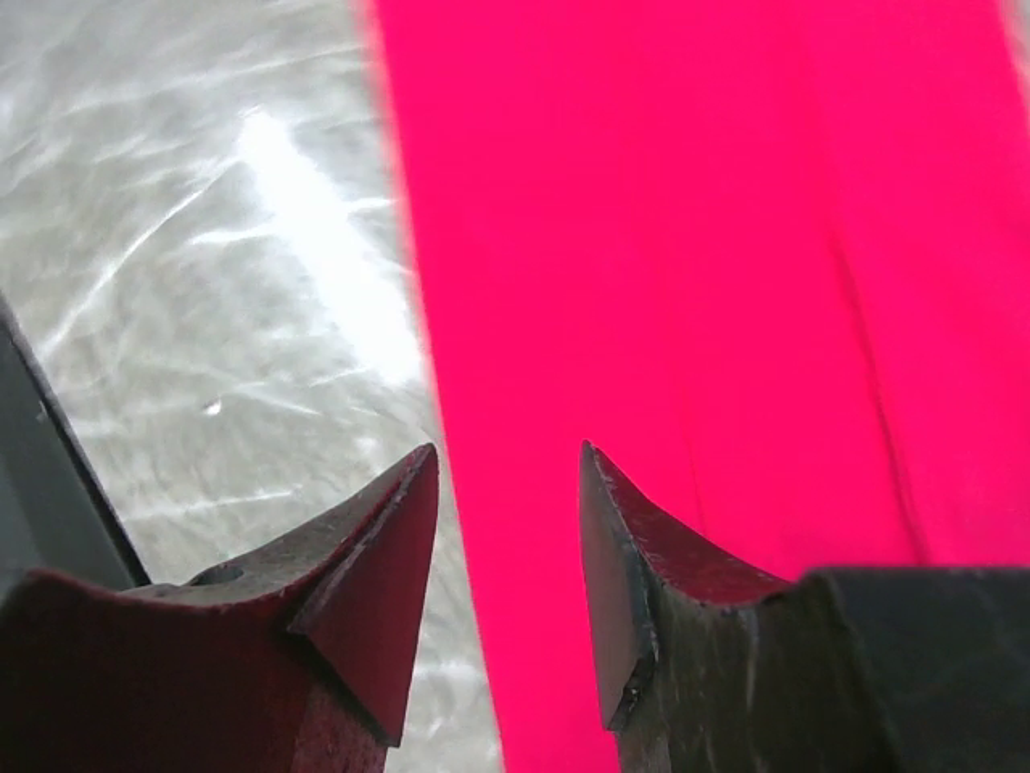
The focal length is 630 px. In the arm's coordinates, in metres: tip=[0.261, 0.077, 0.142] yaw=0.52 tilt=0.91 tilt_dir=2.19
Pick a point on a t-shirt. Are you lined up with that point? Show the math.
T-shirt: at (676, 243)
Spot straight below the gripper: (555, 433)
Error right in the image: about 0.053 m
Error up in the image: about 0.082 m
Image right, in the arm's axes = (cos(yaw), sin(yaw)) = (cos(0.52), sin(0.52)) = (0.868, 0.497)
Image up, in the arm's axes = (-sin(yaw), cos(yaw)) = (-0.497, 0.868)
Move = error right * image right + error up * image up = 0.053 * (0.868, 0.497) + 0.082 * (-0.497, 0.868) = (0.005, 0.098) m
New position = tip + move = (0.261, 0.077) + (0.005, 0.098) = (0.266, 0.175) m
Length of the move = sqrt(0.005^2 + 0.098^2) = 0.098 m
Lined up (within 0.02 m)? 0.098 >= 0.02, so no
